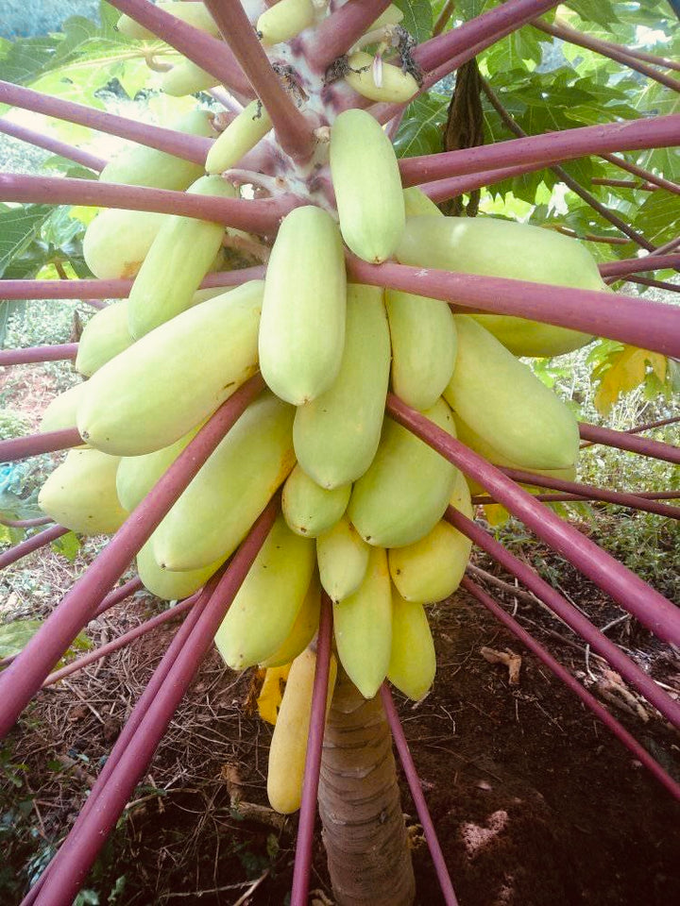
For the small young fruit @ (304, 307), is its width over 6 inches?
No

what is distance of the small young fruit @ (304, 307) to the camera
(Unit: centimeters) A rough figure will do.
83 centimeters

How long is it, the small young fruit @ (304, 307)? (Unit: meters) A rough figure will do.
0.20 meters

